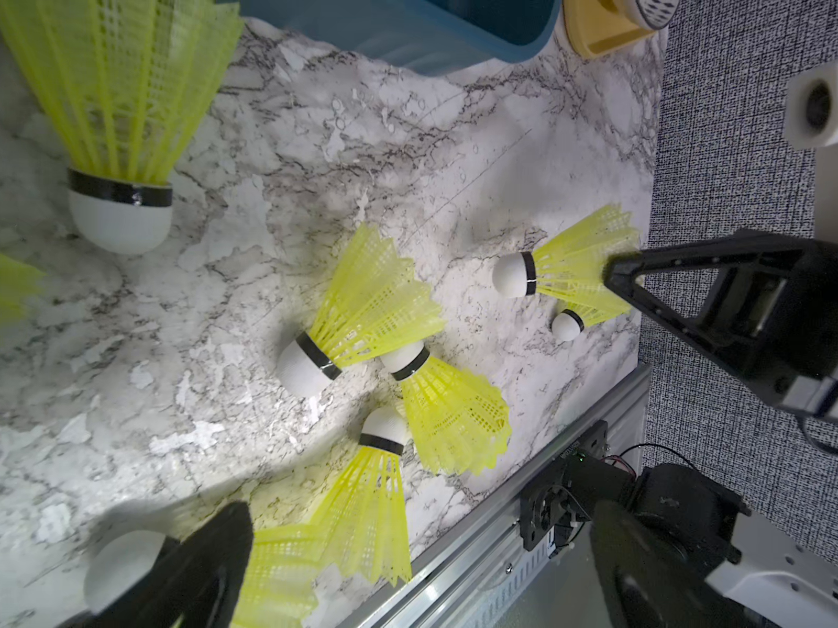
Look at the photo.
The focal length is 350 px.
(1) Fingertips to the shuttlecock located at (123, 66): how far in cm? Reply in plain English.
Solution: Distance from the claw tips to the shuttlecock located at (123, 66) is estimated at 13.5 cm.
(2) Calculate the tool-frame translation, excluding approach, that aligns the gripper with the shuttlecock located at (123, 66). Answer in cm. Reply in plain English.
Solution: Aligning the claw with the shuttlecock located at (123, 66) in the tool frame takes 7.6 cm to the left and 10.2 cm up.
